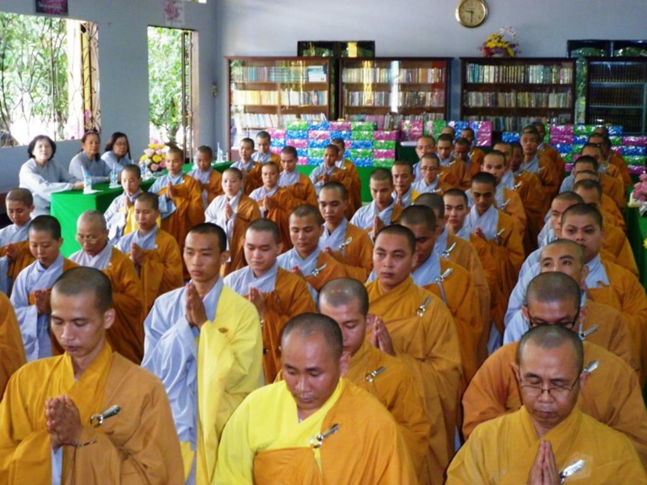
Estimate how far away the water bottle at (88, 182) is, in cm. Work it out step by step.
Edges: (87, 171), (87, 194)
Physical size ≈ 19.8 cm
Size in pixels = 194 - 171 = 23 px
Focal length ≈ 1160 px
Depth = focal length * physical size / size in pixels = 1160 * 19.8 / 23 = 998.6 cm
